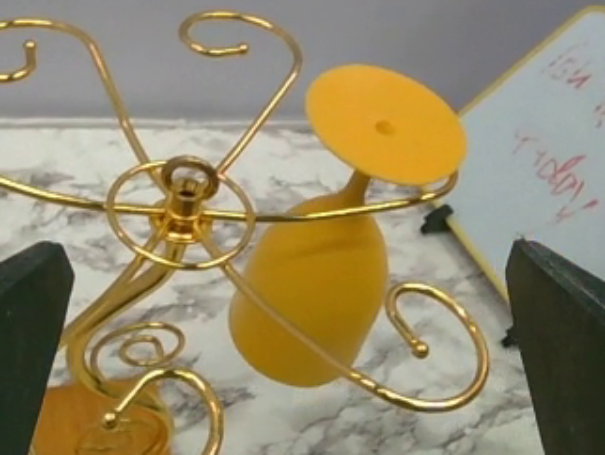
Could you estimate how far the spot at (36, 222) is from the camera? ~0.665 m
Could you estimate how far the spot at (301, 177) is from the camera? ~0.810 m
Could you estimate how far the spot at (491, 8) is from the camera? ~0.853 m
